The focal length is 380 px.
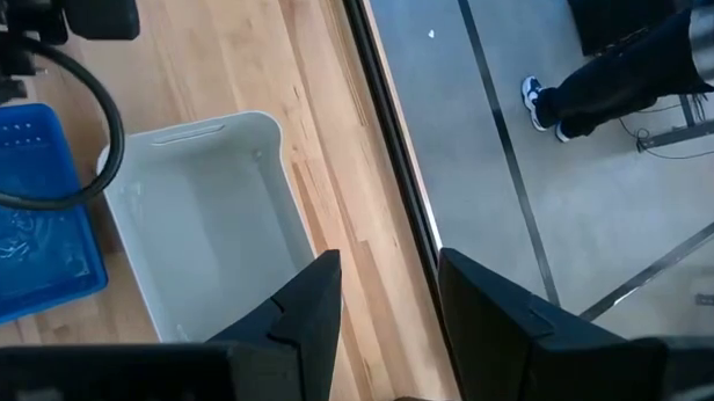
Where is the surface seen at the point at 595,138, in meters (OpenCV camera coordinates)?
(1.656, -0.431, 2.597)

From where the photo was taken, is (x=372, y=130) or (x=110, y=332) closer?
(x=110, y=332)

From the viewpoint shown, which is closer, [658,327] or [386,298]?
[386,298]

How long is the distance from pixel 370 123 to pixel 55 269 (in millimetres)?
390

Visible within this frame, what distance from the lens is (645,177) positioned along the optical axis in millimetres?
2805

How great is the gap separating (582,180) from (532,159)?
484 mm

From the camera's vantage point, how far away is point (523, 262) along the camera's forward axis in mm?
2033

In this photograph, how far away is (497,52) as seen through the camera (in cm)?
225.4

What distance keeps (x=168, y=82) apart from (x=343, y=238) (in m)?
0.270

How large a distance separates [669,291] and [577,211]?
109.7cm

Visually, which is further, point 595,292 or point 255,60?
point 595,292

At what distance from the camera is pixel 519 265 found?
2014mm

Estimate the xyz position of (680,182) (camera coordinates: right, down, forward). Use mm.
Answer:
(2637, -146, 3033)

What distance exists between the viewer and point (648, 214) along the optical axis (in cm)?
273.3

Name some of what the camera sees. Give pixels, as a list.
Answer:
- clear-grey basket (201, 223)

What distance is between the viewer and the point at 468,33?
2.159 meters

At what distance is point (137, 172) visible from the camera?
36.9cm

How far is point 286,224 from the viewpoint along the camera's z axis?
15.70 inches
